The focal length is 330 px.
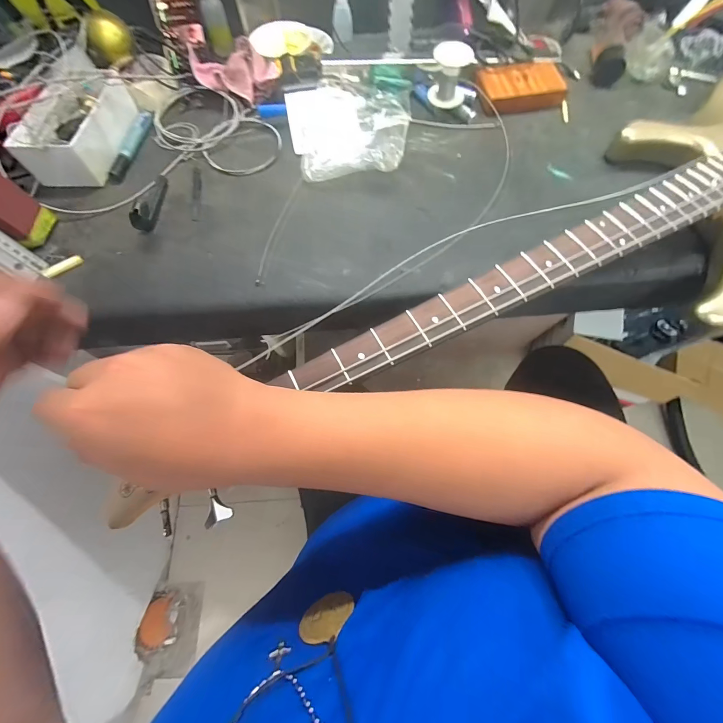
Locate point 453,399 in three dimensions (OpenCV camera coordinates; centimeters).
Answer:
(6.4, 2.6, 22.6)

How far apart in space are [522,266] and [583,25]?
624 mm

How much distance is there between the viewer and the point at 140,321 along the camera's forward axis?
0.392 metres

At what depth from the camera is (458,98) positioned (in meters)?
0.498

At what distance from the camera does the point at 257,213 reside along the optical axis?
1.409 feet

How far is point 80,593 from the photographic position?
60.4 centimetres

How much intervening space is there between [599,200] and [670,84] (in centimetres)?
37.7

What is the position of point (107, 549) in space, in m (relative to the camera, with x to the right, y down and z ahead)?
(-0.496, 0.368, 0.636)

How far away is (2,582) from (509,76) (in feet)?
2.706

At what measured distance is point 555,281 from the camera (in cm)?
32.8

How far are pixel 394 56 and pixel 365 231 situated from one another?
1.286 feet

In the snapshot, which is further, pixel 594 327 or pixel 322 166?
pixel 594 327

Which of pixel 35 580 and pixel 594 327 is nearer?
pixel 35 580

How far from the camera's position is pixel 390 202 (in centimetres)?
43.4

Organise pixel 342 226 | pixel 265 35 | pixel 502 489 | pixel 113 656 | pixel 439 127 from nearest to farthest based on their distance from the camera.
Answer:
pixel 502 489, pixel 342 226, pixel 439 127, pixel 265 35, pixel 113 656

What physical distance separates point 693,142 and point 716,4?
348 millimetres

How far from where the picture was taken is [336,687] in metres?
0.191

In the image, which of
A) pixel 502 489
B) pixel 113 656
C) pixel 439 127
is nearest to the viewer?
pixel 502 489

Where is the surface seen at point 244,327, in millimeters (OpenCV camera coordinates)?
(-134, -39, 374)

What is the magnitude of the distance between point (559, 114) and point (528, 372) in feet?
1.446

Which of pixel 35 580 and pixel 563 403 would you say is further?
pixel 35 580

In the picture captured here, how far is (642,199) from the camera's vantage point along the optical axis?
1.194ft

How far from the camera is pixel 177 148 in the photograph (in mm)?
475
